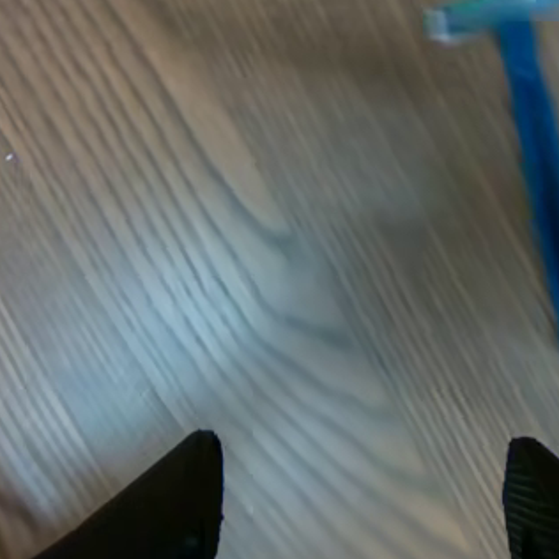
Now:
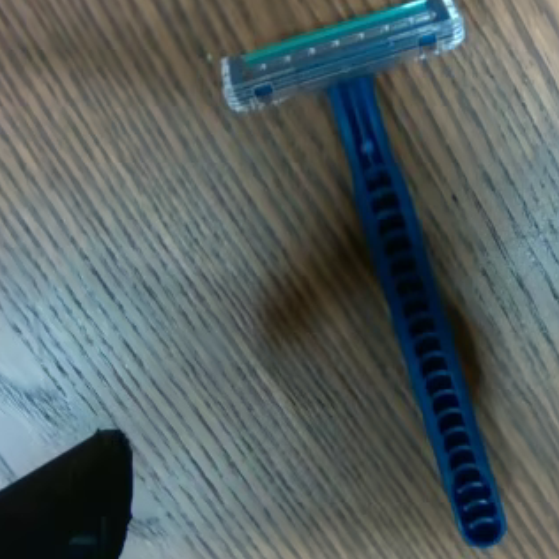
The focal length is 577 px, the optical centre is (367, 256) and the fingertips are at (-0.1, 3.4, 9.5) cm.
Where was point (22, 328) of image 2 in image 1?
[277, 192]
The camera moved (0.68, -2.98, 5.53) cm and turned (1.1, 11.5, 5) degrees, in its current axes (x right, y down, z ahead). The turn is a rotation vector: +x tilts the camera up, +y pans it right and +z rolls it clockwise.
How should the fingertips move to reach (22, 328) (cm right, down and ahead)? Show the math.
In image 1: (277, 192)
Lens distortion: small
With the camera's turn undone = (277, 192) rotated by (-1.1, -11.5, -5) degrees = (148, 214)
Disparity in x = 148 - 22 = 126 px
Pixels from centre = 148 - 367 = -219 px
Depth = (focal length * move right - pixels from centre * move ahead) / disparity = (577 * 0.68 - (-219) * 5.53) / 126 = (392.36 - (-1211.07)) / 126 = 1603.43 / 126 = 12.7 cm
Right of the camera = (x - centre x) * depth / focal length = (22 - 367) * 12.7 / 577 = -7.6 cm
Down from the camera = (y - centre y) * depth / focal length = (328 - 256) * 12.7 / 577 = 1.6 cm
From the fingertips = (right, down, depth) - fingertips = (-7.6, 1.6, 12.7) - (-0.1, 3.4, 9.5) = (-7.5, -1.8, 3.2) cm
Between the fingers? no
